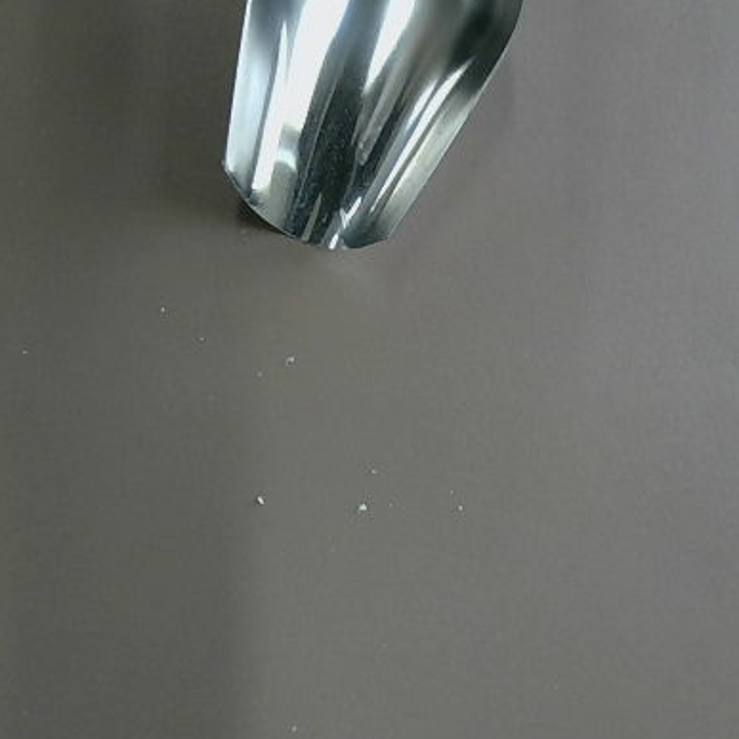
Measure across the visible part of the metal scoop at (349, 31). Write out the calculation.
Actual size ~ 9.3 cm
Opposite edges: (245, 12), (499, 60)
Apparent size = sqrt((499 - 245)**2 + (60 - 12)**2) = 258 px
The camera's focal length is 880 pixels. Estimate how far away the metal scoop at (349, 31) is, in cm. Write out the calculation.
Distance from the camera = focal length * actual size / apparent size = 880 * 9.3 / 258 = 31.7 cm
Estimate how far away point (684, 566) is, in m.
0.349
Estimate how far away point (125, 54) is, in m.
0.348
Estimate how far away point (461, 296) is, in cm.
35.0
